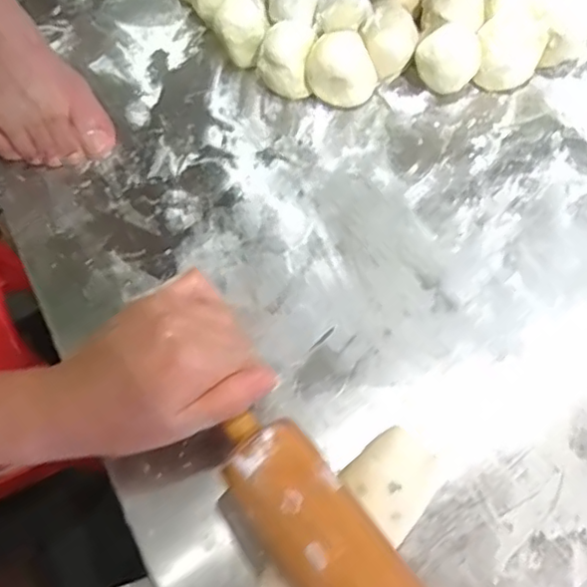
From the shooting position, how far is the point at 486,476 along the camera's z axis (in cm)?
37.5

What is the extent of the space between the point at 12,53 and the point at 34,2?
0.492 ft

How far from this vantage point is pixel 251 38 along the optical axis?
51.8cm

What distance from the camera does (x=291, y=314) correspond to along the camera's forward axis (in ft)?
1.424

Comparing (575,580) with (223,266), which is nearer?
(575,580)

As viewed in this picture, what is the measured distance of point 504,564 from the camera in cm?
35.8

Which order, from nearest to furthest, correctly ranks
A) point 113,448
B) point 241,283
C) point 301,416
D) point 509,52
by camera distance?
1. point 113,448
2. point 301,416
3. point 241,283
4. point 509,52

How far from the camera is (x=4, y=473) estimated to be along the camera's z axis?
1014mm

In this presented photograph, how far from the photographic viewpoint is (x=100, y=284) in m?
0.456

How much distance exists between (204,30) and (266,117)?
13.2 cm

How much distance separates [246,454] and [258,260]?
0.572 feet

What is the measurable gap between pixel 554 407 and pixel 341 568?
0.187 metres

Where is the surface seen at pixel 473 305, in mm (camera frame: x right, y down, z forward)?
(129, 9, 429)

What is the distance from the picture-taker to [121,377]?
0.330 m

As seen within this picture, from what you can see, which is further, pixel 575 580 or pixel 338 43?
pixel 338 43

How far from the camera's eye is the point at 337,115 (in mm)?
518

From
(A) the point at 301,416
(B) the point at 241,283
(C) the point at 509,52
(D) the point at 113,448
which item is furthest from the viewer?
(C) the point at 509,52

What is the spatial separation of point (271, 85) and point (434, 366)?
278mm

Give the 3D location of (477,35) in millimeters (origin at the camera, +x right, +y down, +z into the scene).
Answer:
(155, -216, 500)

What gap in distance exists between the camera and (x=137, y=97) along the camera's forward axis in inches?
21.37

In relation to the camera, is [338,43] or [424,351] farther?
[338,43]

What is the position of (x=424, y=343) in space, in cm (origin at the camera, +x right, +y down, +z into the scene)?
(9.1, 3.5, 41.8)

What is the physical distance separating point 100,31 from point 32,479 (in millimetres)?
770
